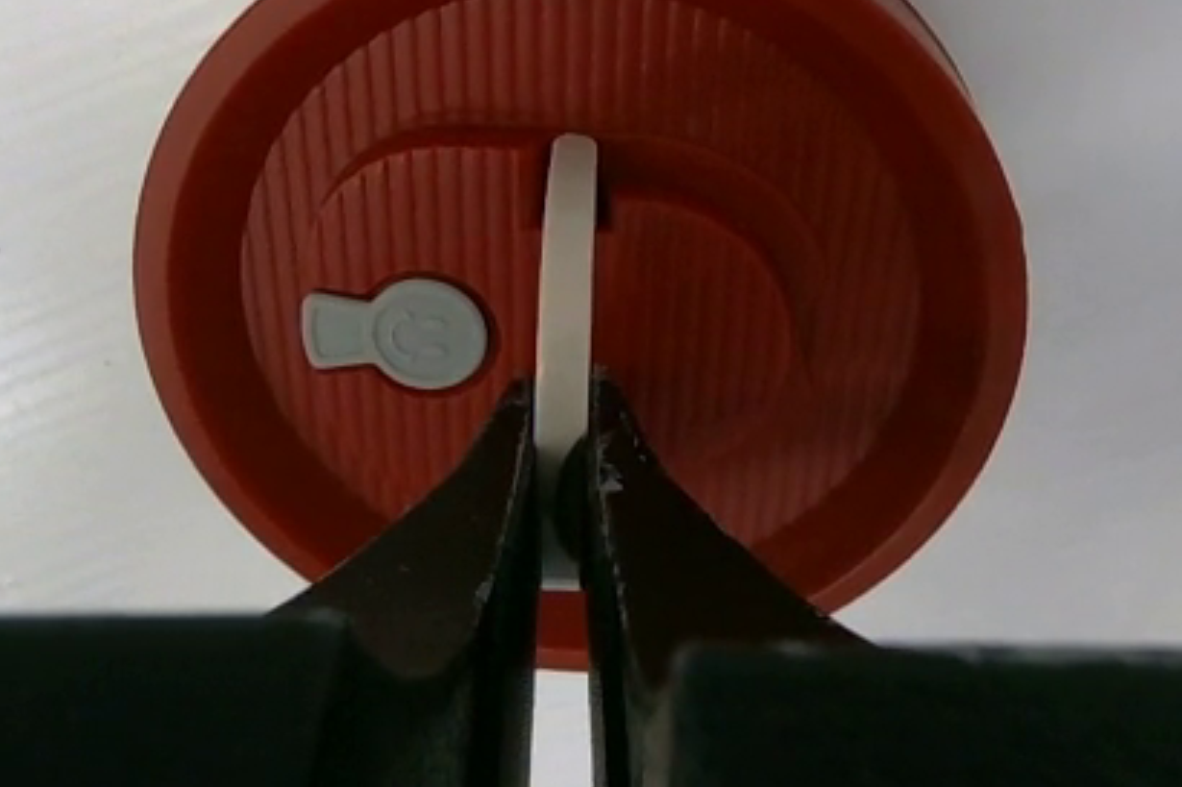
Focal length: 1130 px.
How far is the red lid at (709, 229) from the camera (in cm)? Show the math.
Physical size ≈ 10.9 cm
Edges: (142, 197), (1019, 247)
Size in pixels = √((1019 - 142)² + (247 - 197)²) = 878 px
Depth = focal length · physical size / size in pixels = 1130 · 10.9 / 878 = 14.0 cm
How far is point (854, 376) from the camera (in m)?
0.15
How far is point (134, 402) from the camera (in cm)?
22.7
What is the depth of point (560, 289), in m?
0.12
